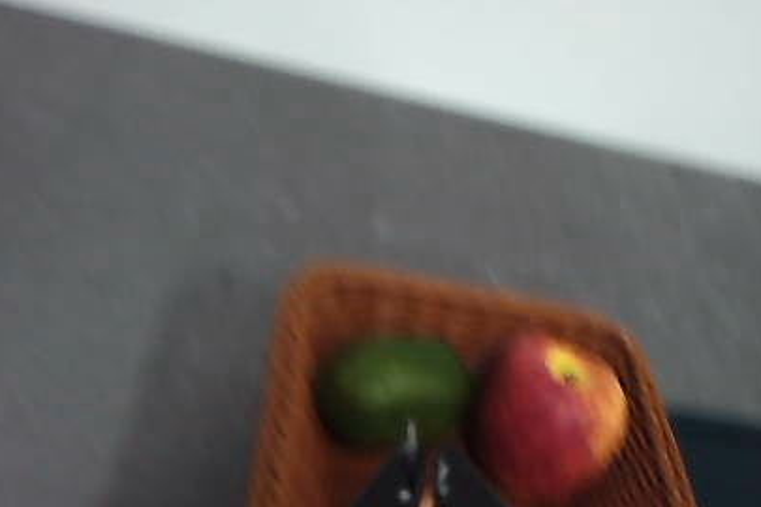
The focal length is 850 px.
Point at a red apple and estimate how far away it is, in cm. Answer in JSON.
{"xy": [549, 432], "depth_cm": 39.0}
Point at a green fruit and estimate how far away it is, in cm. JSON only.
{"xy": [382, 385], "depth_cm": 39.4}
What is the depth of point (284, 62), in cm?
73.0
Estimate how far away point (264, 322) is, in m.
0.490
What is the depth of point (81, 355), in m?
0.436
